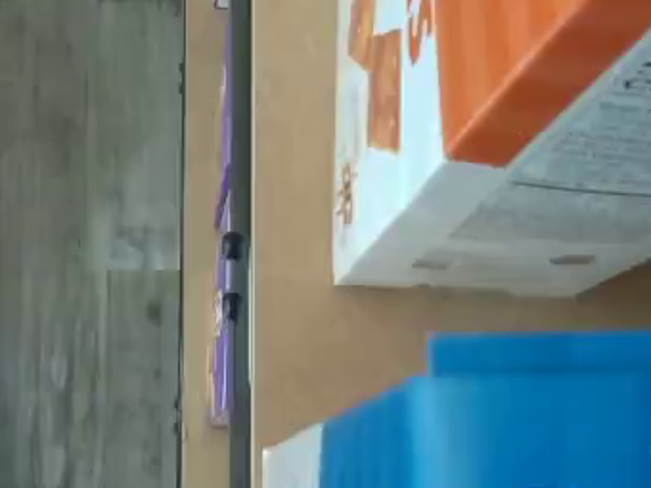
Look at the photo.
Does the camera see pixel <4, 408> at a greater distance than the tan board at pixel <295, 133>? Yes
How far would I have to move to get from the tan board at pixel <295, 133> to pixel <4, 408> in a straight line? Use cm. Approx. 74.0 cm
If I'm looking through this camera, how far away is pixel <615, 129>? Use cm. Approx. 18.5 cm
What's the as-the-crow-flies distance from pixel <196, 186> to pixel <157, 66>? Use cm. Approx. 15.6 cm
Distance of pixel <121, 244> relative to pixel <223, 37>? Use cm. Approx. 20.9 cm
Find the distance between pixel <157, 48> and pixel <615, 129>. Use cm. Approx. 95.8 cm
distance camera pixel <223, 37>
Use cm. Approx. 104.4 cm
Is pixel <157, 48> less than 63 cm out from the lens? No
